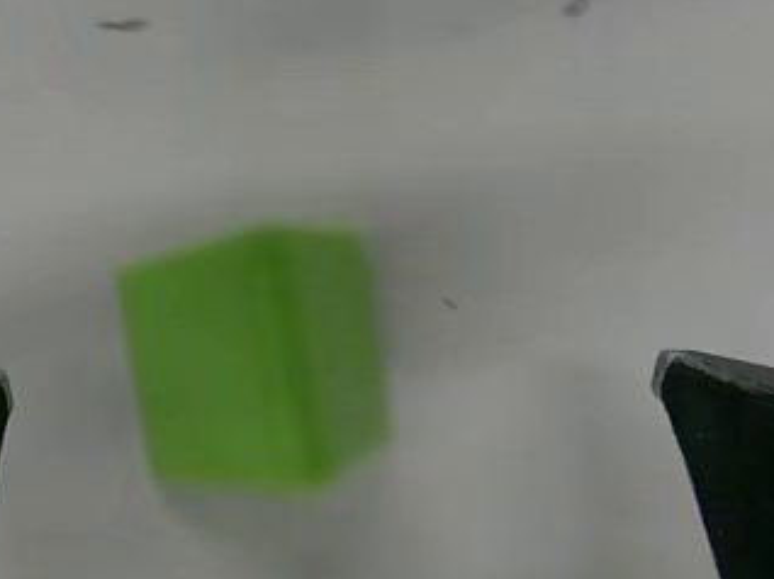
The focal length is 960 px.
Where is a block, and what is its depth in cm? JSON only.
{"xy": [256, 356], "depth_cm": 12.4}
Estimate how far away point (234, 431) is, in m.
0.123
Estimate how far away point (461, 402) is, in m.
0.128
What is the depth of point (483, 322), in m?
0.129
